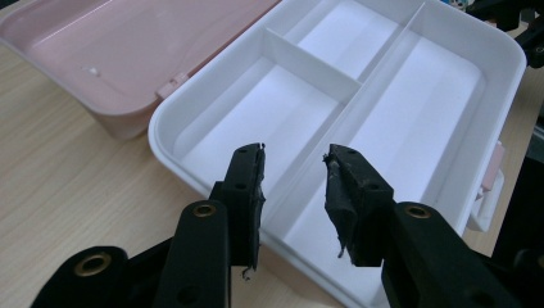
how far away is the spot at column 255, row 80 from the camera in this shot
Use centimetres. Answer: 20.4 centimeters.
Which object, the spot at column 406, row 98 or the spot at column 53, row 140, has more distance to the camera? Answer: The spot at column 53, row 140.
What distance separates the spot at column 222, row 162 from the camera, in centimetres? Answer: 17.7 centimeters.
